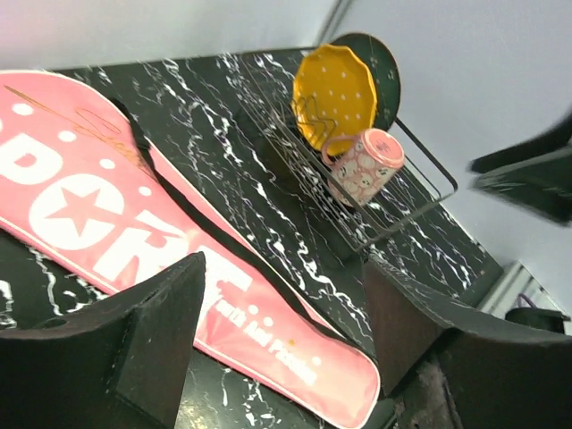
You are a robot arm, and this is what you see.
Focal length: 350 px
<question>I want to know how far the surface at <307, 28> is from the camera.</question>
<answer>882 mm.</answer>
<question>What's the additional depth of the surface at <304, 147> compared with the surface at <145, 339>?</question>
<answer>598 mm.</answer>
<question>The surface at <302, 87> farther than the surface at <423, 358> by?</question>
<answer>604 mm.</answer>
